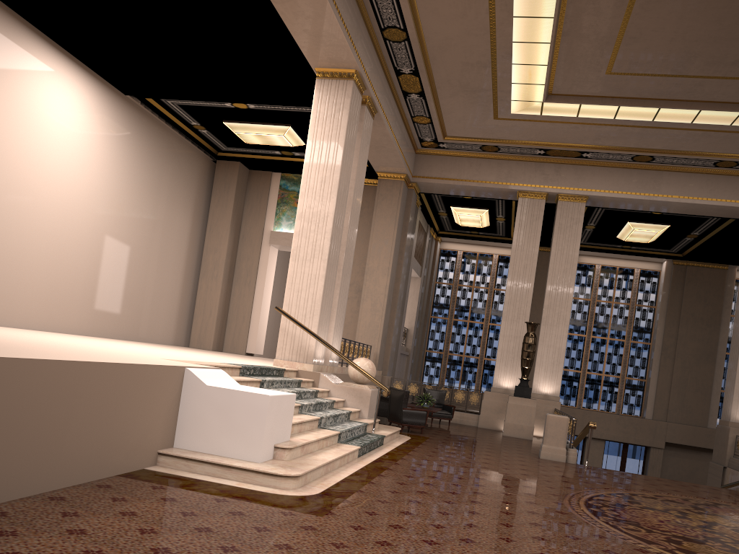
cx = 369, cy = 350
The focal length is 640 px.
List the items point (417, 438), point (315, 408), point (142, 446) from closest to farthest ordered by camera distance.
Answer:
point (142, 446)
point (315, 408)
point (417, 438)

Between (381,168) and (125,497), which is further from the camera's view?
(381,168)

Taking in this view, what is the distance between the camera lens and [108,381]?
5.17m

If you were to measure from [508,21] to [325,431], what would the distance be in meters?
7.64

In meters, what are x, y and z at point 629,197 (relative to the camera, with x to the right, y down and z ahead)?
(6.62, -3.89, 16.18)

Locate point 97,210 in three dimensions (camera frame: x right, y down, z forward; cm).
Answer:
(-584, -300, 1363)

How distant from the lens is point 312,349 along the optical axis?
440 inches

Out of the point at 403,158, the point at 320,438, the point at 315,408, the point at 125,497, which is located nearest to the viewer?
the point at 125,497

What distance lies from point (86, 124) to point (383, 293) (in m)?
7.89

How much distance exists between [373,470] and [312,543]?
3.30 m

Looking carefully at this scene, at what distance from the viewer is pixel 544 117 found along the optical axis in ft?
47.1

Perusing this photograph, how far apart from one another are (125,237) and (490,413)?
32.6ft

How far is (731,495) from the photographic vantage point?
10.0 meters

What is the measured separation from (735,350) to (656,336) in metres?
6.53

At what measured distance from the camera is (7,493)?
4.25m

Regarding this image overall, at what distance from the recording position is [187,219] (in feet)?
56.8

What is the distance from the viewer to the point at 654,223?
18608 mm

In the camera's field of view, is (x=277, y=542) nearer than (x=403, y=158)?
Yes

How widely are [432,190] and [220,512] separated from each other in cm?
1476

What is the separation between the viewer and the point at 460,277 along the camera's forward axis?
24501mm

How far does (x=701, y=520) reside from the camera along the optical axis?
7.40m

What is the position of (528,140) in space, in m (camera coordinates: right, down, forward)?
(3.96, -5.22, 15.84)

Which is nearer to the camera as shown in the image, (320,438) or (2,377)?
(2,377)
